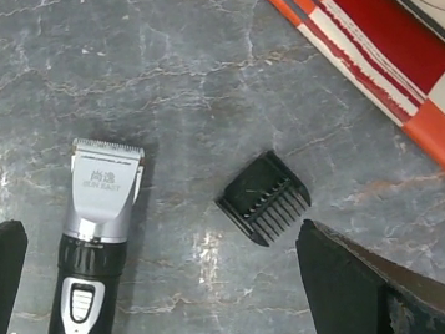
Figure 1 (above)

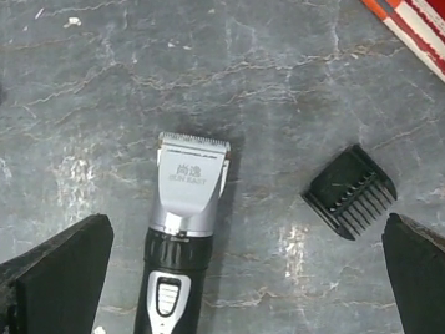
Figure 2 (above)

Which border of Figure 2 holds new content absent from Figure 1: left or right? left
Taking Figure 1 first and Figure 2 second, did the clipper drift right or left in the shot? right
